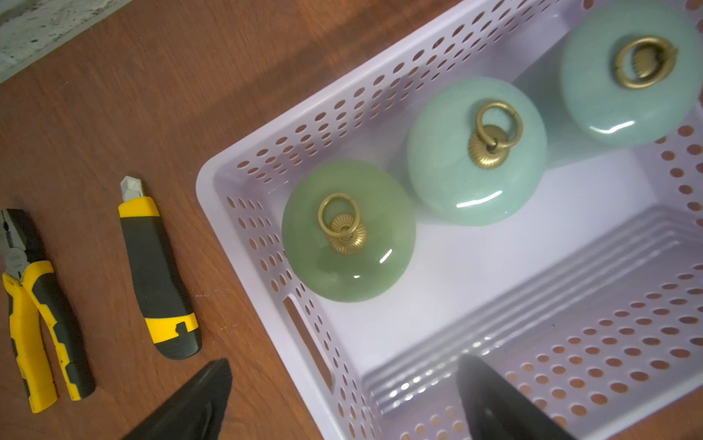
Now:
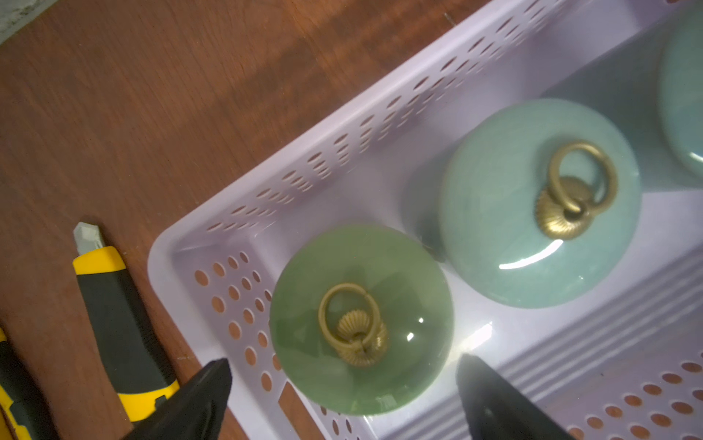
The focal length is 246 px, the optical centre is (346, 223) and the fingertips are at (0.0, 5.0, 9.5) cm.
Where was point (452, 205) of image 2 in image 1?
[414, 147]
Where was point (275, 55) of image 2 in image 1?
[293, 52]
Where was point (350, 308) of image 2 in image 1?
[341, 212]
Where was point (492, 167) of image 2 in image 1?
[440, 120]
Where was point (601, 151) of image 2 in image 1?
[511, 108]
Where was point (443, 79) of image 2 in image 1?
[418, 69]
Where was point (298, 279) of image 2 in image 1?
[305, 194]
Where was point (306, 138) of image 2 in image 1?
[315, 98]
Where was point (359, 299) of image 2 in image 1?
[346, 206]
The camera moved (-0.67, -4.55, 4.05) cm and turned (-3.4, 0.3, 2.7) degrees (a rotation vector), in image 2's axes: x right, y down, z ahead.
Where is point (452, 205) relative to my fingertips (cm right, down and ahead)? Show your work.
Same point in image 1: (414, 147)
Lens distortion: small
Without the rotation = (414, 147) rotated by (3.4, -0.3, -2.7) degrees = (410, 128)
Shift in y = 128 - 205 = -77 px
Pixels from centre = 128 - 223 = -95 px
Depth = (focal length × move down - pixels from centre × move ahead) / shift = (246 × (-4.55) - (-95) × 4.05) / (-77) = (-1119.3 - (-384.75)) / (-77) = -734.55 / (-77) = 9.5 cm
Right of the camera = (x - centre x) × depth / focal length = (452 - 346) × 9.5 / 246 = 4.1 cm
Down from the camera = (y - centre y) × depth / focal length = (205 - 223) × 9.5 / 246 = -0.7 cm
Offset = (right, down, depth) - fingertips = (4.1, -0.7, 9.5) - (0.0, 5.0, 9.5) = (4.1, -5.7, 0.0) cm
Would the fingertips close on that exact spot? no
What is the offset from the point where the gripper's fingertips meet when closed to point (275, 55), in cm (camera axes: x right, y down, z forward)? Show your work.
Same point in image 1: (293, 52)
Lens distortion: small, but non-square pixels can throw off triangulation
Depth ≈ 18.4 cm
Right of the camera ≈ -5.3 cm
Down from the camera ≈ -11.8 cm
Offset = (right, down, depth) - fingertips = (-5.3, -11.8, 18.4) - (0.0, 5.0, 9.5) = (-5.3, -16.8, 8.9) cm
Would the fingertips close on that exact spot? no
